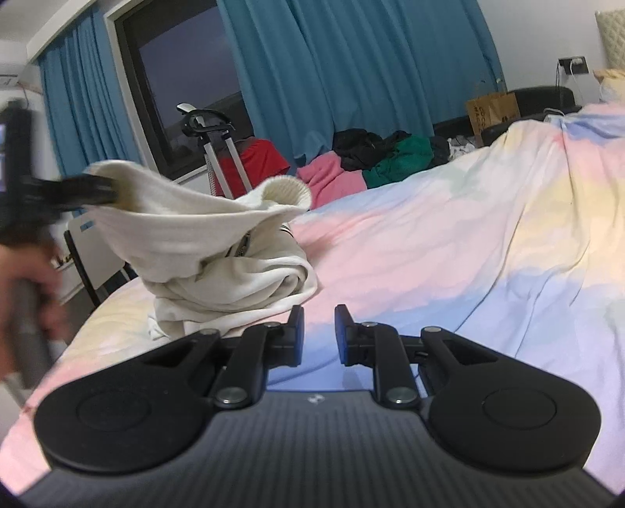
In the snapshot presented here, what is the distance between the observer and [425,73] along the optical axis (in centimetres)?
147.3

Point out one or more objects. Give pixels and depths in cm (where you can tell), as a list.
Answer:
- pastel bedsheet (449, 242): 36.9 cm
- cream knitted garment (219, 266)
- garment steamer stand (215, 164): 113.3 cm

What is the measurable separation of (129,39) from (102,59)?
11.53 inches

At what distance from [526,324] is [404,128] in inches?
65.35

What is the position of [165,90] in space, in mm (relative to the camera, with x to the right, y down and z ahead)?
(-1092, -1130, 1630)

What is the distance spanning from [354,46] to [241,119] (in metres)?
0.830

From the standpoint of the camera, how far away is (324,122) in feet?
5.190

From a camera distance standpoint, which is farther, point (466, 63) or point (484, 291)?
point (466, 63)

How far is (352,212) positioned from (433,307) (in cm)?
31.7

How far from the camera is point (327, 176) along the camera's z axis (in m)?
1.456

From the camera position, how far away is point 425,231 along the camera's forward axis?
0.415m

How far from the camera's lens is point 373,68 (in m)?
1.471

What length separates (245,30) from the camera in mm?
1309

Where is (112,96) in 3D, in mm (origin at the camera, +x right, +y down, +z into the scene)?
(-1395, -1034, 1392)

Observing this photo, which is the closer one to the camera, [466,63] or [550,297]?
[550,297]

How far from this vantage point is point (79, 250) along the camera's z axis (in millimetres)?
1064

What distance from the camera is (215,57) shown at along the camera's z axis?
1542 millimetres

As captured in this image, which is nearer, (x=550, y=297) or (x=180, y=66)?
(x=550, y=297)
